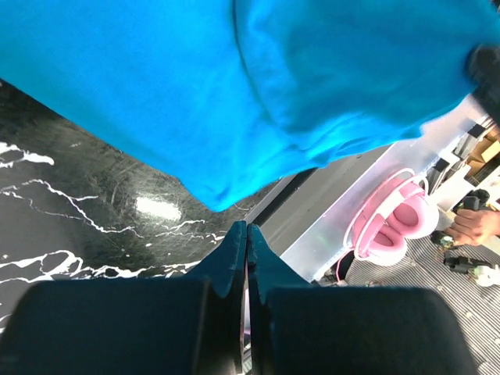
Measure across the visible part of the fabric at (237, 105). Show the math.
True size ≈ 17.4 cm
Opposite edges: (45, 105), (455, 105)
Size in the image = 455 − 45 = 410 px
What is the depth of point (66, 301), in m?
0.032
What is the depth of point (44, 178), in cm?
13.1
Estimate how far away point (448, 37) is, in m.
0.130
